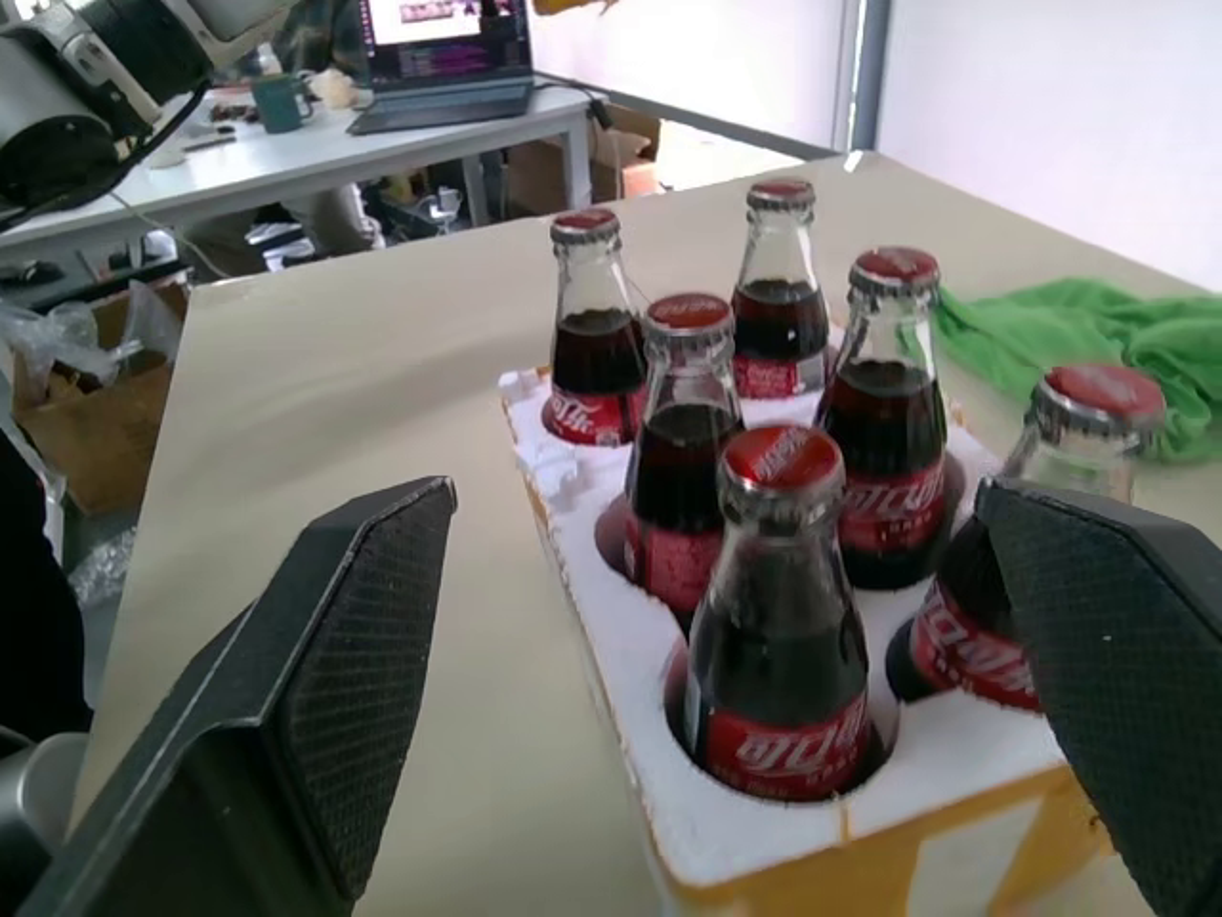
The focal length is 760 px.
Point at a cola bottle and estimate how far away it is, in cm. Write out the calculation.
Pixel: (881, 409)
Edges: (873, 251), (890, 589)
Span in the image = √((890 - 873)² + (589 - 251)²) = 338 px
True span ≈ 11.8 cm
Distance from the camera = focal length × true span / span in the image = 760 × 11.8 / 338 = 26.5 cm
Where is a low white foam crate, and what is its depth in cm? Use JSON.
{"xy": [974, 822], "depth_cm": 18.8}
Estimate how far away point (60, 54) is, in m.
0.32
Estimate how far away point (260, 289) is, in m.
0.77
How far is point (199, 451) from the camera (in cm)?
53.6
